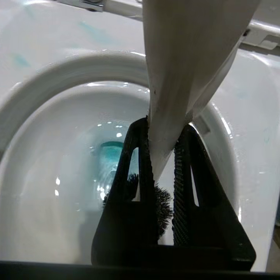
What depth does the camera see the spot at pixel (x=8, y=215) at? In m, please. Roughly is fine.
Answer:
~0.32 meters.
Distance, the spot at pixel (x=34, y=80) to the spot at pixel (x=14, y=148)? In m, please. Roughly is fine.
Answer:
~0.10 meters.
Could you check if the spot at pixel (x=14, y=148) is closer to the camera than 0.5 meters? Reply YES or NO.
Answer:
YES.
In the actual world, the spot at pixel (x=8, y=215) is how far from the spot at pixel (x=122, y=11)? In m, please. Roughly is fine.
Answer:
~0.29 meters.
How far is it from the spot at pixel (x=61, y=24) over to the spot at pixel (x=78, y=45)? In m, please. Roughly is fine.
Answer:
~0.03 meters.
i need the depth for the spot at pixel (x=34, y=80)
In m, please. Roughly is fine.
Answer:
~0.29 meters.
How far from the camera would you say the spot at pixel (x=122, y=11) is? In m, please. Roughly is fine.
Answer:
~0.30 meters.
